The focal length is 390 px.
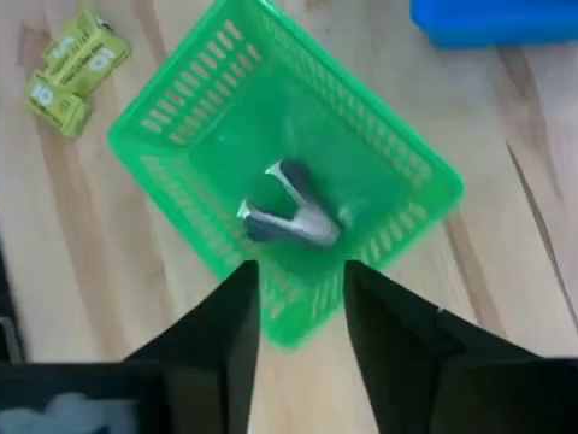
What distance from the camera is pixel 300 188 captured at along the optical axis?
0.750ft

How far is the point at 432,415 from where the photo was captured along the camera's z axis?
63 mm

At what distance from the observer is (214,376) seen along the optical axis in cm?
5.2

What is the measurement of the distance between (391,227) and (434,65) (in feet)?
0.315

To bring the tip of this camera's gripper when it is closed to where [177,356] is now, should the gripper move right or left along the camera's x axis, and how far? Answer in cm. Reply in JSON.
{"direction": "left", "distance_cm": 2.3}

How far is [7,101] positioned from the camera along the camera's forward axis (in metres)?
0.304

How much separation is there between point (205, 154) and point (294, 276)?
9.7 cm

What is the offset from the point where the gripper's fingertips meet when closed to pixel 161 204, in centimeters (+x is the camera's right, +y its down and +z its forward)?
(-7.1, -2.5, 8.8)

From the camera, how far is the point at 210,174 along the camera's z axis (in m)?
0.252

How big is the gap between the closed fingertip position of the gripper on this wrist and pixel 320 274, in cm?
12.5

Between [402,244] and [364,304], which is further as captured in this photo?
[402,244]

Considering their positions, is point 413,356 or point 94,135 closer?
point 413,356

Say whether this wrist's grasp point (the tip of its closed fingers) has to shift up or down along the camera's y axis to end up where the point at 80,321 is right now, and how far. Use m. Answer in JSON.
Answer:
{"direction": "down", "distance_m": 0.058}

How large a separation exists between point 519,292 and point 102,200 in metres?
0.270

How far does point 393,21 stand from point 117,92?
19.2 centimetres

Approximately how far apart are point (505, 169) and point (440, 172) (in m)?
0.070

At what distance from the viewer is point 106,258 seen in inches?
10.87

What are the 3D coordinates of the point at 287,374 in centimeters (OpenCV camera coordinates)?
(-0.1, 9.7, 24.0)

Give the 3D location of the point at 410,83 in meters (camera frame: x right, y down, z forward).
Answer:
(0.068, -0.075, 0.224)

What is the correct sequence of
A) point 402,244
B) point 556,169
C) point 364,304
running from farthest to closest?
point 556,169 → point 402,244 → point 364,304

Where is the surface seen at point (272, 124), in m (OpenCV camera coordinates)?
(-0.010, -0.057, 0.243)

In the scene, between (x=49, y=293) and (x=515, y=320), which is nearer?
(x=515, y=320)

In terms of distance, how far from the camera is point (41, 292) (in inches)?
11.48

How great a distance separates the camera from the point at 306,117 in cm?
23.7

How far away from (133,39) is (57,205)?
136mm

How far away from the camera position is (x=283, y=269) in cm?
23.8

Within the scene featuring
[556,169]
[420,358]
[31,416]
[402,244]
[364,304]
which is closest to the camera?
[31,416]
